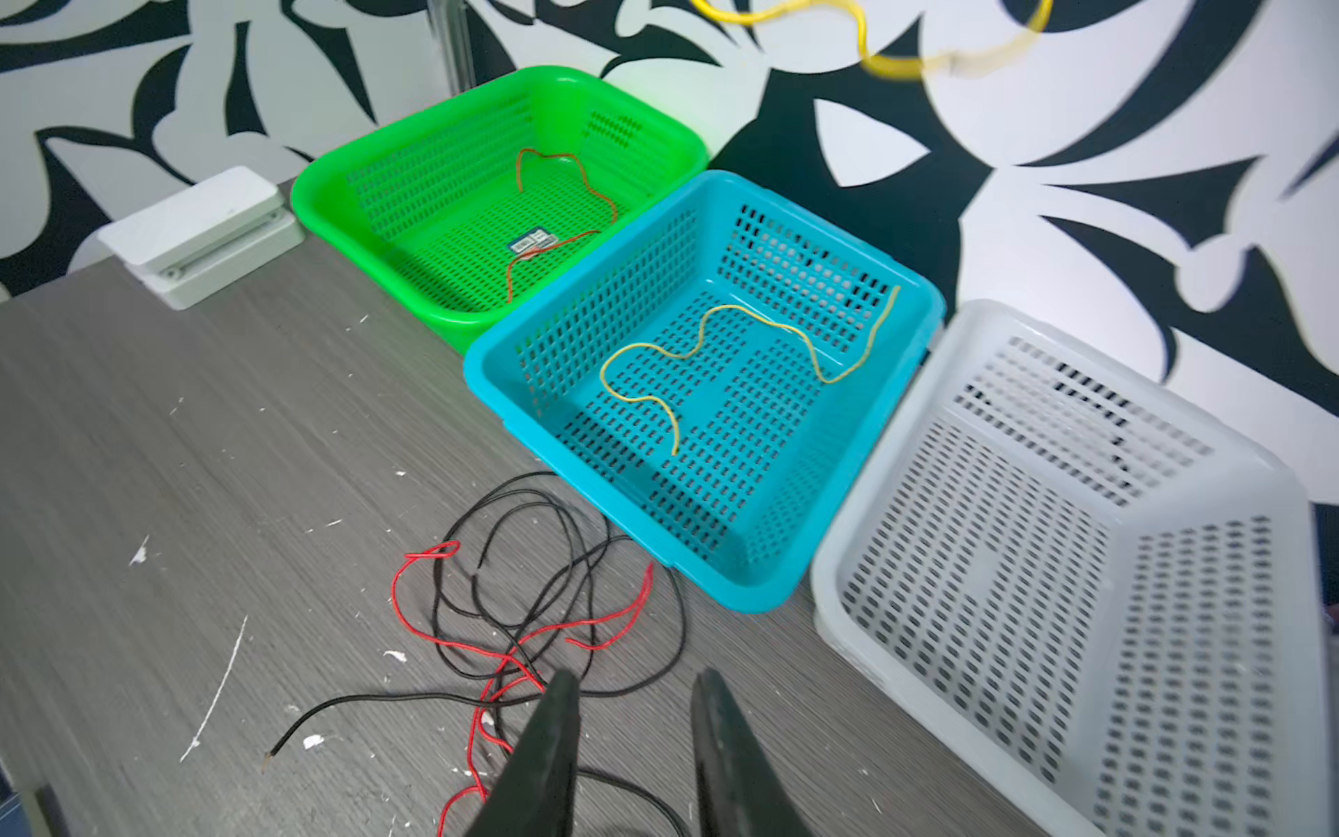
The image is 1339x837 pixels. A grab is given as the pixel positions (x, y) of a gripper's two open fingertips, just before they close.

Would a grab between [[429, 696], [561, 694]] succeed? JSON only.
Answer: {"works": true}

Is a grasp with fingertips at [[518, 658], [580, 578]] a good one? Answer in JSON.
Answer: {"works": false, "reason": "blocked"}

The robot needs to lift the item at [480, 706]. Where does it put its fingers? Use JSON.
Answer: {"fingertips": [[434, 736], [561, 650]]}

